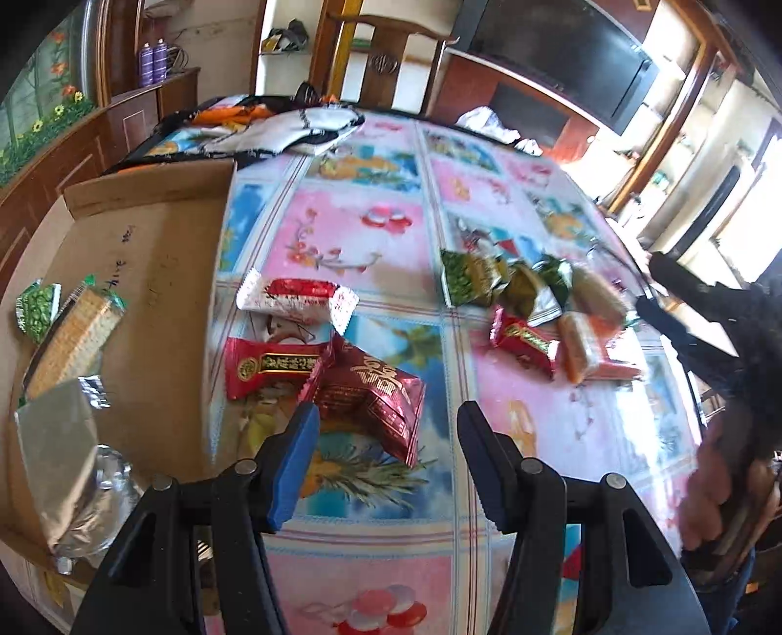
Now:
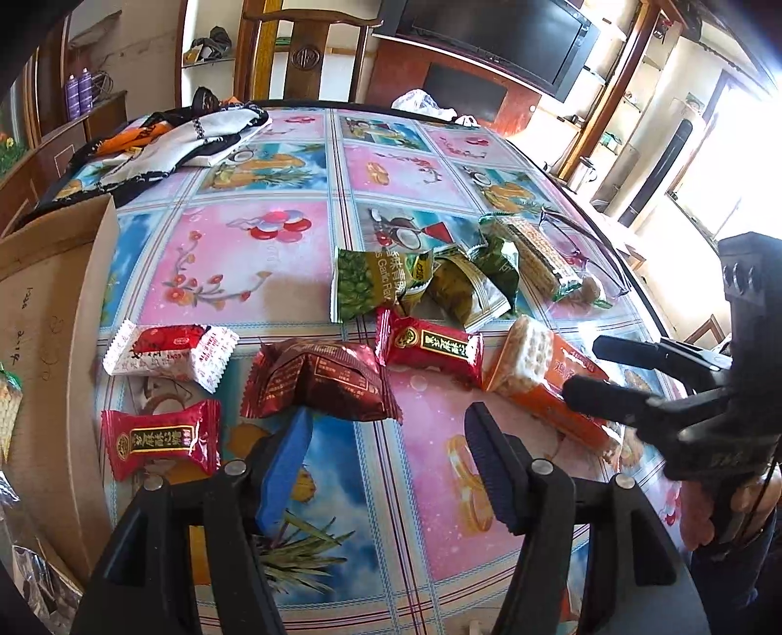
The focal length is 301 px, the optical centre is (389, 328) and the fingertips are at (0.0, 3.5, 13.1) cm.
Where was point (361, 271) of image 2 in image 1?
[461, 268]
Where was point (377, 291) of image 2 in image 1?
[476, 286]
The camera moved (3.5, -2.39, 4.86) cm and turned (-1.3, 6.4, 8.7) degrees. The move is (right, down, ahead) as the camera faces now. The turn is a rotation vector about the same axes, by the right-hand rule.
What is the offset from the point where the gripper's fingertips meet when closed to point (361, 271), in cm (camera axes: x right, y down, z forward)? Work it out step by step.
Same point in image 1: (461, 268)
Lens distortion: small
Without the rotation = (461, 268) rotated by (1.3, -6.4, -8.7) degrees = (416, 254)
Parallax in x = 416 - 361 = 55 px
Pixels from centre = 416 - 389 = 27 px
Depth = (focal length * move right - pixels from centre * move ahead) / parallax = (301 * 3.5 - 27 * 4.86) / 55 = (1053.5 - 131.22) / 55 = 922.28 / 55 = 16.8 cm
Right of the camera = (x - centre x) * depth / focal length = (361 - 389) * 16.8 / 301 = -1.6 cm
Down from the camera = (y - centre y) * depth / focal length = (271 - 328) * 16.8 / 301 = -3.2 cm
From the fingertips = (right, down, depth) - fingertips = (-1.6, -3.2, 16.8) - (0.0, 3.5, 13.1) = (-1.6, -6.7, 3.7) cm
Would closing now pinch that exact spot? no
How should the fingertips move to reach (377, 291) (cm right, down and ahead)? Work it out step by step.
Same point in image 1: (476, 286)
Lens distortion: too large to triangulate
Depth: about 15.9 cm
Right of the camera = (x - centre x) * depth / focal length = (377 - 389) * 15.9 / 301 = -0.6 cm
Down from the camera = (y - centre y) * depth / focal length = (291 - 328) * 15.9 / 301 = -2.0 cm
From the fingertips = (right, down, depth) - fingertips = (-0.6, -2.0, 15.9) - (0.0, 3.5, 13.1) = (-0.6, -5.5, 2.8) cm
Would closing now pinch that exact spot? no
